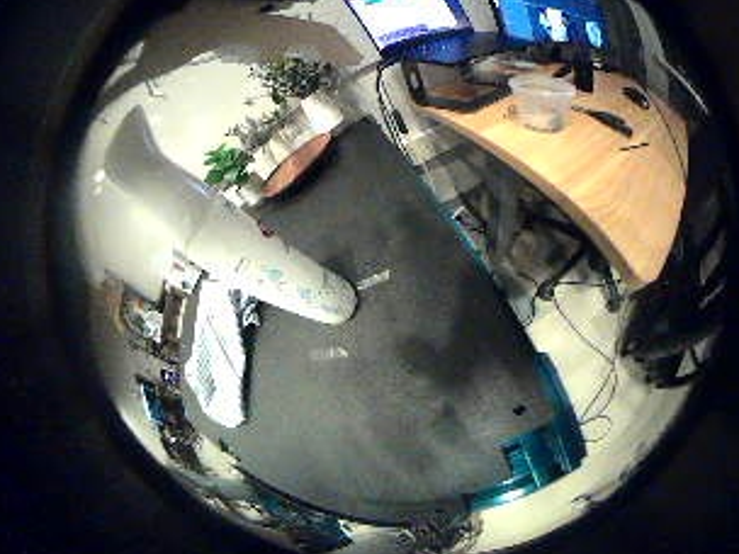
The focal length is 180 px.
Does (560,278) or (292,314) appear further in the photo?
(560,278)

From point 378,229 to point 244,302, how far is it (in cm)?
24.2

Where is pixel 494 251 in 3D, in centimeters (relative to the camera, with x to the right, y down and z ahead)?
(51.3, -8.5, 64.2)

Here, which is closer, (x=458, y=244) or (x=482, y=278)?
(x=482, y=278)

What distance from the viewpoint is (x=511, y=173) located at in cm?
30.3

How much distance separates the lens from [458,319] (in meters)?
0.15

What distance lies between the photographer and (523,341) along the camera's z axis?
0.11 metres

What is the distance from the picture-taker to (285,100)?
1.156 feet

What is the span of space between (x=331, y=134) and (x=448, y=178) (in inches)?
26.13

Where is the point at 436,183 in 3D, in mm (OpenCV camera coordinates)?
(347, -487, 835)

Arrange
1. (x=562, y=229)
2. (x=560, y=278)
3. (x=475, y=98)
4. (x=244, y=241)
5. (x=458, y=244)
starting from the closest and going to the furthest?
(x=244, y=241) → (x=458, y=244) → (x=475, y=98) → (x=560, y=278) → (x=562, y=229)

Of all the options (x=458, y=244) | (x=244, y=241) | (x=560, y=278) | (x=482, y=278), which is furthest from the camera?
(x=560, y=278)

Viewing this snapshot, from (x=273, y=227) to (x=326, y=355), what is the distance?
33.3 centimetres

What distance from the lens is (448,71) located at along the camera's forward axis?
1.014 feet

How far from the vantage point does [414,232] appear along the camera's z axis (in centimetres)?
19.9

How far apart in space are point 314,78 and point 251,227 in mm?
532

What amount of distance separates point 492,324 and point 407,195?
18.7cm

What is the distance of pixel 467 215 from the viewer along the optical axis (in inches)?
38.62

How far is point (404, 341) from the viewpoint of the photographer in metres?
0.16

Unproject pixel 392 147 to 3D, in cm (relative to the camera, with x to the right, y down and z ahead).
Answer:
(3.8, -25.2, 29.7)

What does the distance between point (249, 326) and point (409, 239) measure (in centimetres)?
30.7

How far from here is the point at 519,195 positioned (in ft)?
1.19

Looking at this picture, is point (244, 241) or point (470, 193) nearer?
point (244, 241)
